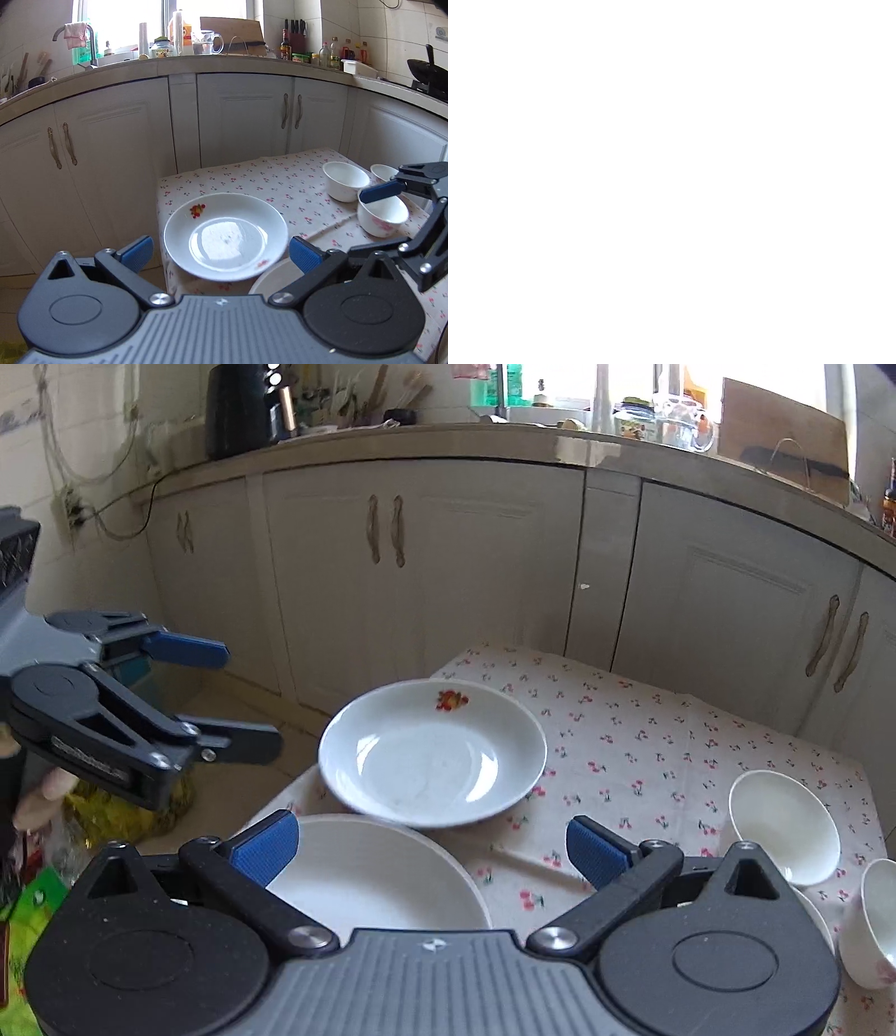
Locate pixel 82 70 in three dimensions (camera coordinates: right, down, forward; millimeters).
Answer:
(-681, -572, 722)

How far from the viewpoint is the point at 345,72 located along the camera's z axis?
69.9 cm

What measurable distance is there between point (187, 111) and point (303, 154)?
379mm

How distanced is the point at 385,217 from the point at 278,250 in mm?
257

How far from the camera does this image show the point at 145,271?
2.828 ft

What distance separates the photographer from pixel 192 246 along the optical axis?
30.7 cm

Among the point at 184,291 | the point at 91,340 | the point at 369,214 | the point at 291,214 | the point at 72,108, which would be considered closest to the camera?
the point at 91,340

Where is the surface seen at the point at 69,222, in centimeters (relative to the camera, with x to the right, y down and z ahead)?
(-56.7, 12.6, 62.0)

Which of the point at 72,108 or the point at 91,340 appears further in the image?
the point at 72,108

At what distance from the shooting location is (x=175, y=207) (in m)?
0.389

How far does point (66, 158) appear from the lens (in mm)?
520

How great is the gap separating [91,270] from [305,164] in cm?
54.9

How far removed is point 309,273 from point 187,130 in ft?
2.072

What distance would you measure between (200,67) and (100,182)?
478mm

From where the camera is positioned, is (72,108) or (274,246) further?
(72,108)

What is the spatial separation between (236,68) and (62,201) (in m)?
0.727

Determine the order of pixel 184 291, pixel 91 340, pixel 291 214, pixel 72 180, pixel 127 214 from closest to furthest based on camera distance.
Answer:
pixel 91 340 < pixel 184 291 < pixel 291 214 < pixel 72 180 < pixel 127 214

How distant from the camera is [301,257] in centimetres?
11.4

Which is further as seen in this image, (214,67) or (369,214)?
(214,67)

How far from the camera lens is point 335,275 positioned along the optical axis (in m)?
0.076

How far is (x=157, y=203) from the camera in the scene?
1.372ft

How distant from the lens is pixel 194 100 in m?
0.605

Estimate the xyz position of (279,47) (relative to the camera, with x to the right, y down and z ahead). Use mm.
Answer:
(348, -849, 1015)
